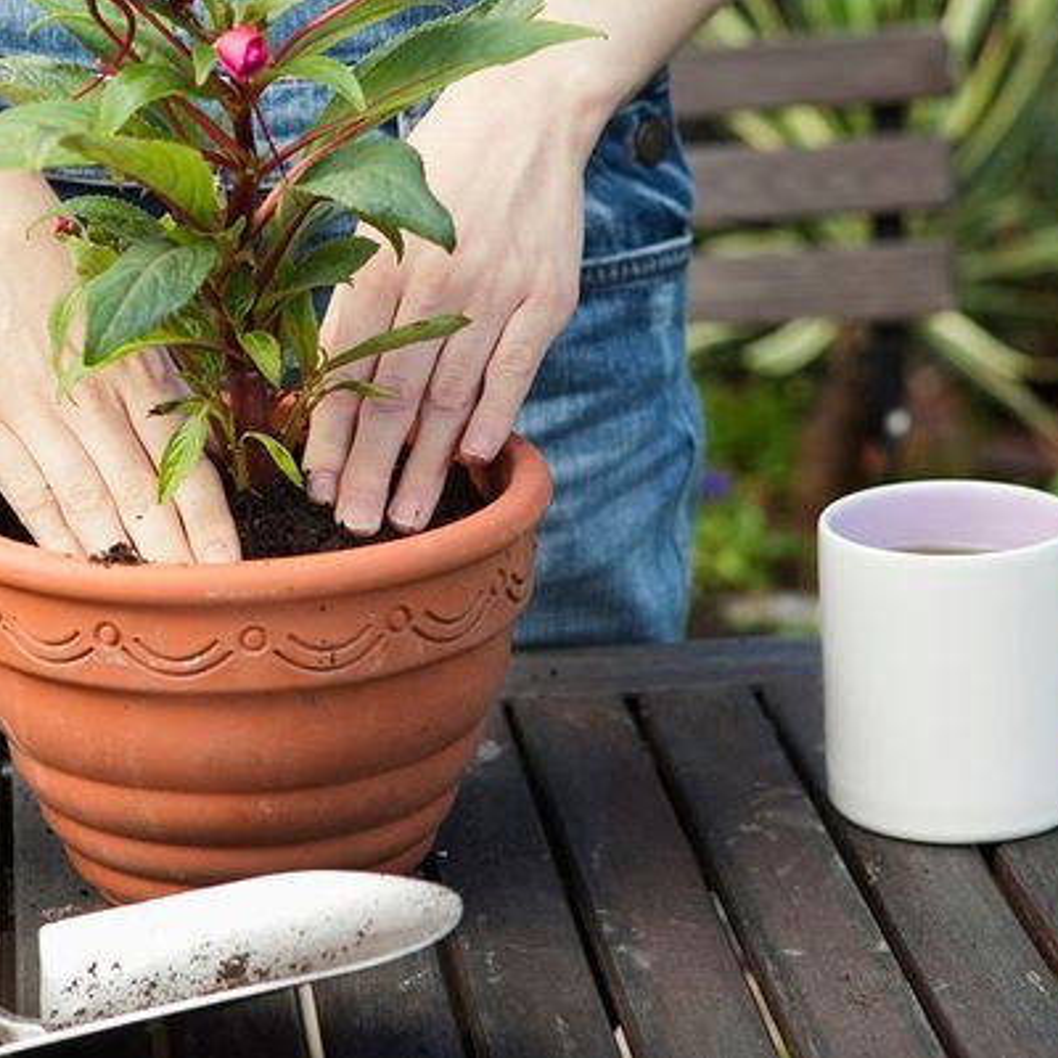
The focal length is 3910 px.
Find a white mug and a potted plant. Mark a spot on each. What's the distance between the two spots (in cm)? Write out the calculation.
White mug: at (966, 657), depth ≈ 113.0 cm
Potted plant: at (228, 300), depth ≈ 108.4 cm
Offset in the image plane ≈ 23.7 cm
Depth offset = 113.0 - 108.4 = 4.6 cm
Total distance = √(offset in the image plane² + depth offset²) = √(23.7² + 4.6²) = 24.1 cm
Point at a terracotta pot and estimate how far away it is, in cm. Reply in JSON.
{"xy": [242, 689], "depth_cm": 106.2}
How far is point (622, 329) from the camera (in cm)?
135.2
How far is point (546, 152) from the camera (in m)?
1.171
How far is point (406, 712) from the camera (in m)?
1.085
